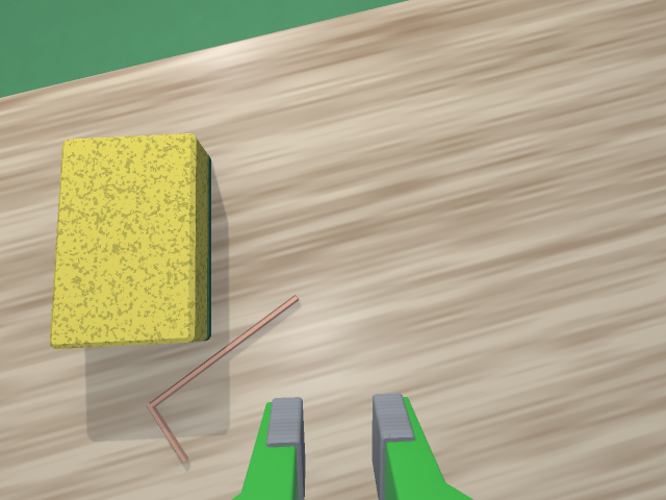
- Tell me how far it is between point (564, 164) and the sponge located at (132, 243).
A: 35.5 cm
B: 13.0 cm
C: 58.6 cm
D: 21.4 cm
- D: 21.4 cm
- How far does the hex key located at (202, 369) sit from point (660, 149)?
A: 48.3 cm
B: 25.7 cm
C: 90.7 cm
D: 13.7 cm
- B: 25.7 cm
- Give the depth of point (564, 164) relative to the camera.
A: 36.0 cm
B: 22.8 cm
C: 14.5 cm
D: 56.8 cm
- B: 22.8 cm
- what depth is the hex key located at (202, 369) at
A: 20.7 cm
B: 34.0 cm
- A: 20.7 cm
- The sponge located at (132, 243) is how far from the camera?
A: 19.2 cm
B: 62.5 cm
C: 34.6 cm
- A: 19.2 cm
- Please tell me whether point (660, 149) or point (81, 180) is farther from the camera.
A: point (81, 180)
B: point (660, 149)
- B: point (660, 149)
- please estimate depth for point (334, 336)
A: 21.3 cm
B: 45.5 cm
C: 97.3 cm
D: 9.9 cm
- A: 21.3 cm
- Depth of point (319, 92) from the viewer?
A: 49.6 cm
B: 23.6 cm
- B: 23.6 cm
